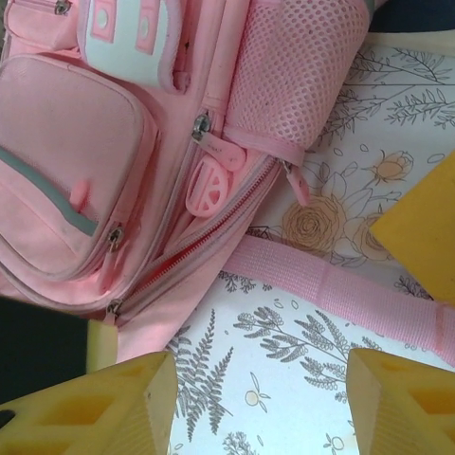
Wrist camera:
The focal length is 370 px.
Operator: From which side should air be blown at the pink strap at (x=423, y=322) to move it away from the photo's middle, right or left?
Robot: Left.
Operator: Would you need to add to the bag at (x=141, y=123)'s x-coordinate to reach the centre's x?
Robot: Yes.
